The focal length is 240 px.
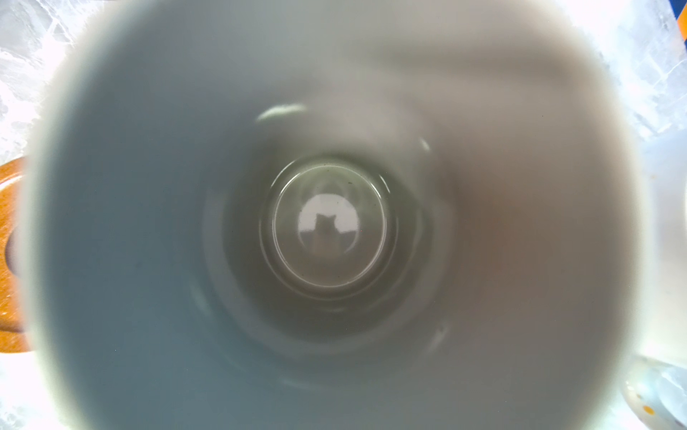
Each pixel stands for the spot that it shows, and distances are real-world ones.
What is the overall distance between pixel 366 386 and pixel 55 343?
0.093 metres

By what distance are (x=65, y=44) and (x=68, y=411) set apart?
241 mm

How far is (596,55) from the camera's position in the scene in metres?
0.209

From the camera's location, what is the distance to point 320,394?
0.065m

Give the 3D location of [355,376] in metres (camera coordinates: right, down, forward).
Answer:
(0.009, 0.065, 0.100)

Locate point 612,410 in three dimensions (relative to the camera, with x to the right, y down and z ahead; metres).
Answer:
(0.067, 0.046, 0.058)

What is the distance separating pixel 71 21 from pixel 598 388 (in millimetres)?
338

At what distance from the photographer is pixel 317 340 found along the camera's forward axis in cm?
11.8

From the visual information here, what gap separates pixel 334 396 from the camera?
0.073m

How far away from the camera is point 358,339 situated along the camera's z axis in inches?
4.71

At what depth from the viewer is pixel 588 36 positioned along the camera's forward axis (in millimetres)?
212

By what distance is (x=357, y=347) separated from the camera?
11.5 cm

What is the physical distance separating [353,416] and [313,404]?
11 mm

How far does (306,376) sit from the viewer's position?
0.100m

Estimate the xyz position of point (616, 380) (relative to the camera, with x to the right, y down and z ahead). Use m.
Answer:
(0.071, 0.040, 0.061)

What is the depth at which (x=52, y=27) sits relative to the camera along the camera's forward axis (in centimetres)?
17.8
